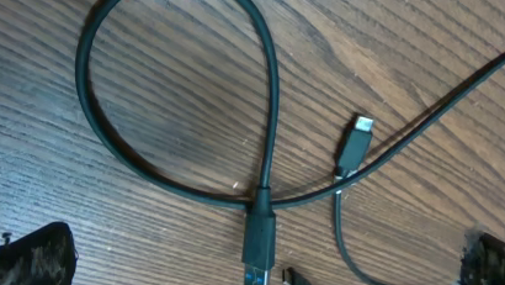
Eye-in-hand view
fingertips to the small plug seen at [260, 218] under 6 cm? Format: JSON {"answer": false}
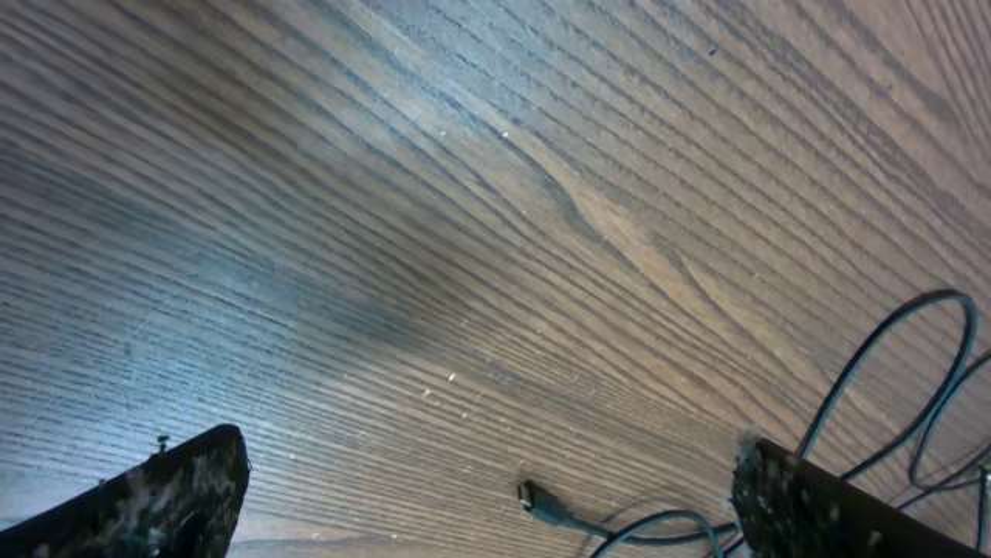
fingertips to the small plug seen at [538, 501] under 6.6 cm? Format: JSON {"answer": false}
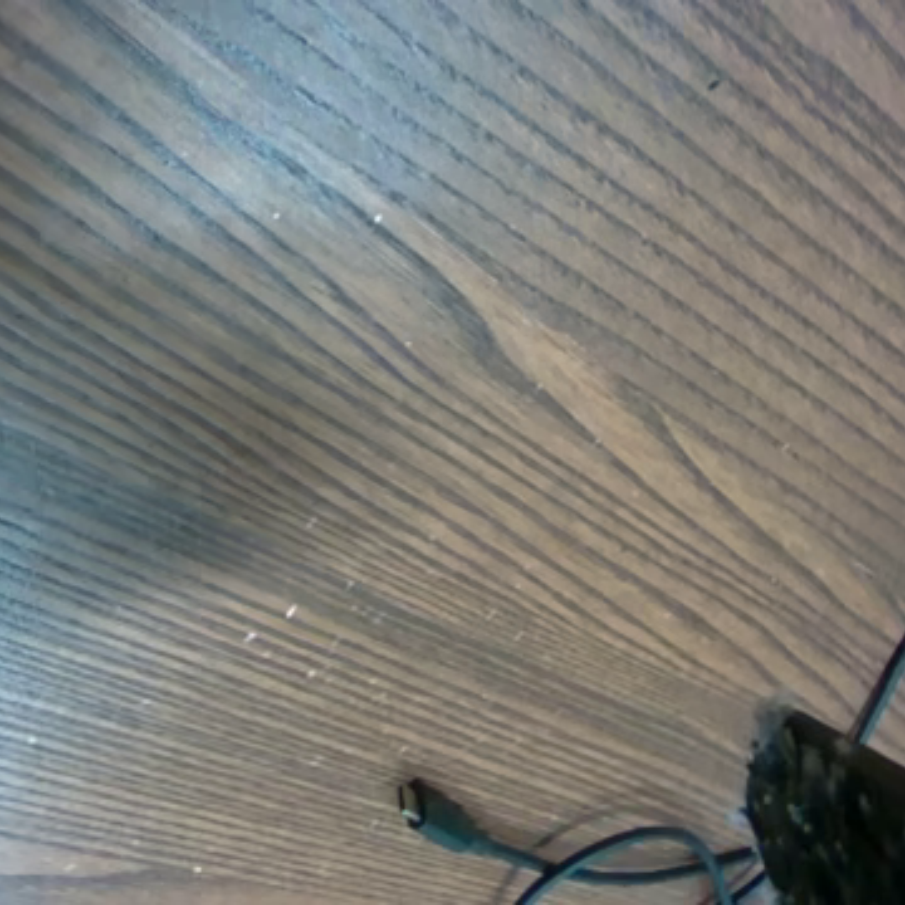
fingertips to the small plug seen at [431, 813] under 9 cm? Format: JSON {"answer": false}
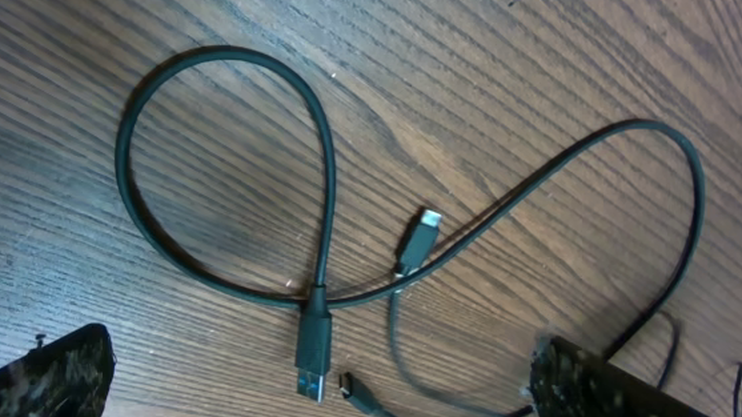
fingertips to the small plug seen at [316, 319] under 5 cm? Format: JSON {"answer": false}
